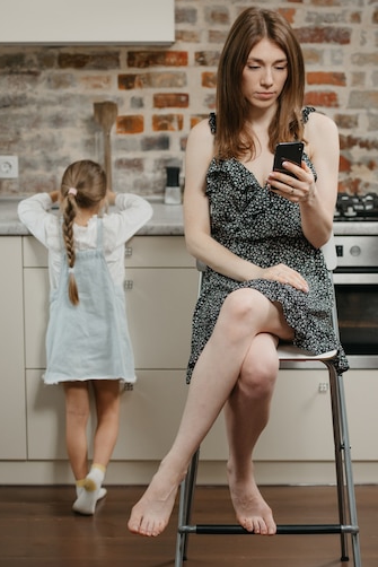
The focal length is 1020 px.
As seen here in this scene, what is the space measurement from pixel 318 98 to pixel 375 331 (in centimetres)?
100

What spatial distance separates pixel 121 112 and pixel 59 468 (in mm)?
1366

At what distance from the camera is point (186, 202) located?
2792mm

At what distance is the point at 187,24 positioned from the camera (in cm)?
387

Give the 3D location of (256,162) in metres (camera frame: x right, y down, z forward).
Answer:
(0.18, -0.33, 2.77)

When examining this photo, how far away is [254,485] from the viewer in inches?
104

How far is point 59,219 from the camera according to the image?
10.9 ft

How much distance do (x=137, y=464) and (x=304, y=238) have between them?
1.19 meters

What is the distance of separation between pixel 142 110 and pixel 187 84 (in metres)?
0.20

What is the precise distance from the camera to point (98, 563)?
9.59 feet

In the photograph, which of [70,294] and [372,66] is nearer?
[70,294]

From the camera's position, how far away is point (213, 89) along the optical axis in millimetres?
3934

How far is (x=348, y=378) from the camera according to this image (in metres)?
3.45

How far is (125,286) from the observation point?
3445mm

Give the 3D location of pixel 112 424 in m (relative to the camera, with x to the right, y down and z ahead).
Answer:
(-0.25, 0.47, 3.41)

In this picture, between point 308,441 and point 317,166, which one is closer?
point 317,166

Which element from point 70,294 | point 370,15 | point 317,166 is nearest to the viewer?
point 317,166

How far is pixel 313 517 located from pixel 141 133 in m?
1.60

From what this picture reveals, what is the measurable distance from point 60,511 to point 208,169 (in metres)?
1.27

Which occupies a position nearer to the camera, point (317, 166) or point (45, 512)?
point (317, 166)

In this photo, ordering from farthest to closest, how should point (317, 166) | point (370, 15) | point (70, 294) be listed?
point (370, 15) → point (70, 294) → point (317, 166)

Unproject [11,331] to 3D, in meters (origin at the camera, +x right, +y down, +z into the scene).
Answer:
(-0.60, 0.16, 3.47)

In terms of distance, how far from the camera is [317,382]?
345 cm
